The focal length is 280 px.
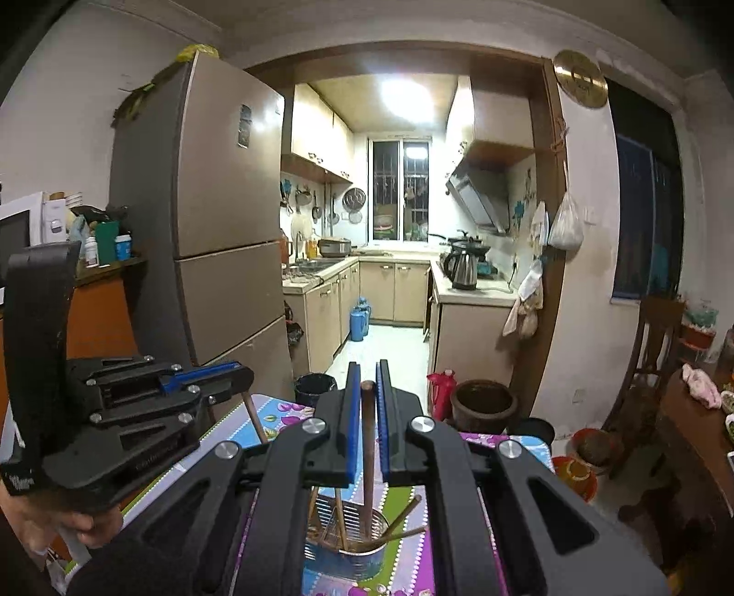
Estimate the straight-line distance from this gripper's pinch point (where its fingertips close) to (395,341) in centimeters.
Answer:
275.4

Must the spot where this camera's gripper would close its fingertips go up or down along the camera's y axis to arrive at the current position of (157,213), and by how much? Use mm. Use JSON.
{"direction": "up", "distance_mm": 322}

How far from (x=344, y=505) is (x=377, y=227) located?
11.149 feet

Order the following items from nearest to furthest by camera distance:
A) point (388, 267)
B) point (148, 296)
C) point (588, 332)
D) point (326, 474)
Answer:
point (326, 474) < point (148, 296) < point (588, 332) < point (388, 267)

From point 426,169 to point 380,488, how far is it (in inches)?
135.68

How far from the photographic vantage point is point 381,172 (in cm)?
325.3

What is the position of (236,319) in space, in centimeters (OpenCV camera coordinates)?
(-48.9, 5.9, 96.2)

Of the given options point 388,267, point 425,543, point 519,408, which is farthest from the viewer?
point 388,267

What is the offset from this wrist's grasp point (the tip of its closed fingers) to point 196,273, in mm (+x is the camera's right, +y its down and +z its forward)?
(-535, -131, 624)

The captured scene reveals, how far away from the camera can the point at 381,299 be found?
3.16 metres

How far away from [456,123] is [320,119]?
1132 millimetres

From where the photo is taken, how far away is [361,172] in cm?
321.5

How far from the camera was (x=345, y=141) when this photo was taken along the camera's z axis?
2732mm

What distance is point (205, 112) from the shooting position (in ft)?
2.05

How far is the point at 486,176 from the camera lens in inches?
73.28

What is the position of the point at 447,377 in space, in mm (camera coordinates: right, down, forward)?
(468, 434, 1589)

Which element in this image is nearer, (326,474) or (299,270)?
(326,474)

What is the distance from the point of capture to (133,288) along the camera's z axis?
0.79m

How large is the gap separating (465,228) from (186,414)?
3.32 meters

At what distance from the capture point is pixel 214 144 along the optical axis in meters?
0.71

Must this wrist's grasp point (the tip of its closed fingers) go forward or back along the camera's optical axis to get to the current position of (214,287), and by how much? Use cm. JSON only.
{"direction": "forward", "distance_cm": 71.0}

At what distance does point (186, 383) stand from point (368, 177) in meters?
3.50

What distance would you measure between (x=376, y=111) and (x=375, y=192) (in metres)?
1.12

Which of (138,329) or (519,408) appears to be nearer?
(138,329)

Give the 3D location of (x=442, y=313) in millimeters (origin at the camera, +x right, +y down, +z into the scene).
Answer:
(415, 54, 1558)

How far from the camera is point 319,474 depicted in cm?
6.4

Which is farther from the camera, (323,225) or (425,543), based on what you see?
(323,225)
